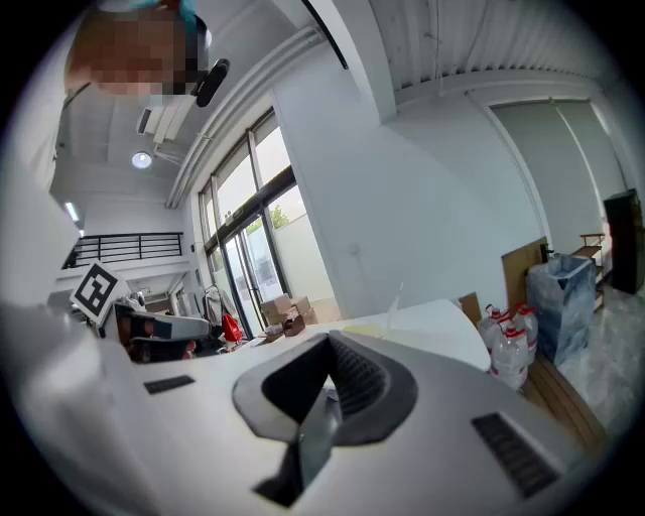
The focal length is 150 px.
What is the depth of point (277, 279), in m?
2.430
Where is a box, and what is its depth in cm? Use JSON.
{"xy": [278, 305], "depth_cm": 152.3}
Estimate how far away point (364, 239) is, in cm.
148.5
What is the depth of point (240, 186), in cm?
281.5
